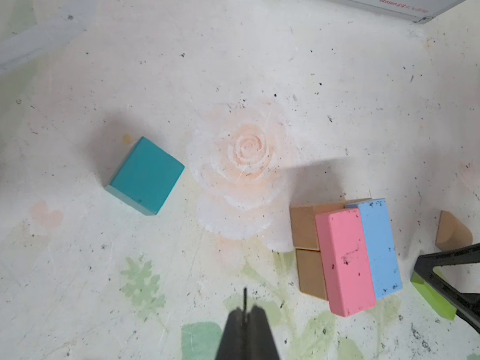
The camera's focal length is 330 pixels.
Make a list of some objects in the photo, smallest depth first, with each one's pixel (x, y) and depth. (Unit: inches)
1. blue wooden block: [145, 179], 7.2 in
2. pink wooden block: [345, 258], 8.6 in
3. brown wooden block: [312, 280], 9.3 in
4. blue wooden block: [375, 218], 9.4 in
5. brown wooden block: [303, 218], 9.6 in

